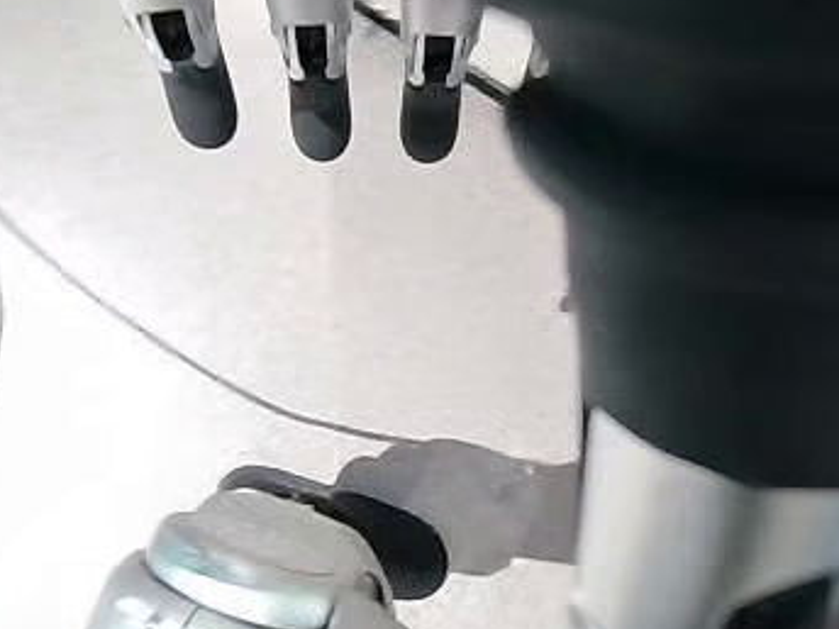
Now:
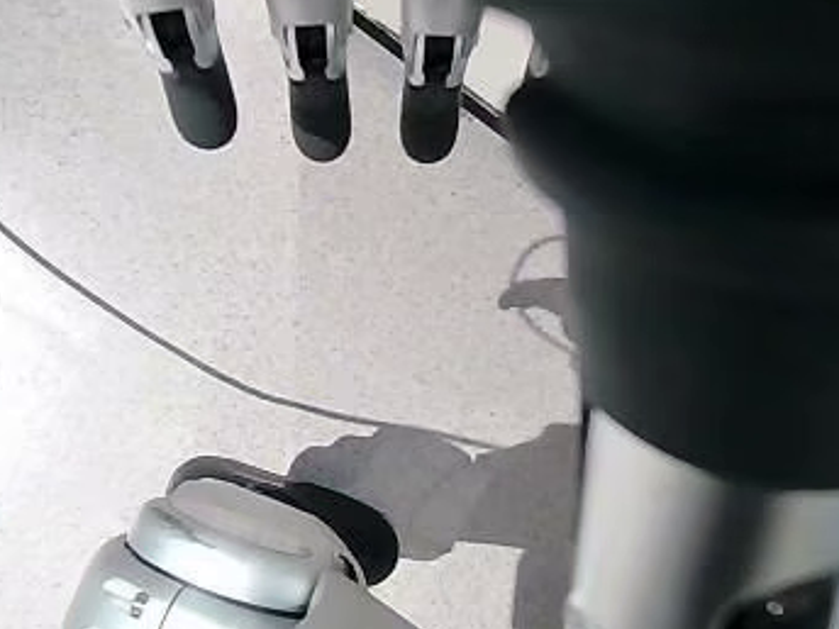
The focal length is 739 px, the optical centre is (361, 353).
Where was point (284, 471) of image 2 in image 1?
[330, 481]
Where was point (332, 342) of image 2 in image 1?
[373, 347]
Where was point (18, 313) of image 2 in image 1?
[56, 330]
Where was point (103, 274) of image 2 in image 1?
[139, 287]
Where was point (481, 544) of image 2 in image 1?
[542, 561]
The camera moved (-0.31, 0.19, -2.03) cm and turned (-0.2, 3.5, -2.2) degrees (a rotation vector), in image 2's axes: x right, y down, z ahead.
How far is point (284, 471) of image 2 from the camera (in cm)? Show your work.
In image 1: (330, 481)
Lens distortion: small
Corrected for the turn = (330, 481) rotated by (0.2, -3.5, 2.2) degrees = (280, 477)
Shift in y = 477 - 471 = 6 px, too small to triangulate
Estimated depth ≈ 61.6 cm
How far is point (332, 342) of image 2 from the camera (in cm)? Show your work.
In image 1: (373, 347)
Lens distortion: small
Corrected for the turn = (373, 347) rotated by (0.2, -3.5, 2.2) degrees = (328, 344)
Shift in x = 328 - 332 = -4 px, too small to triangulate
Estimated depth ≈ 63.7 cm
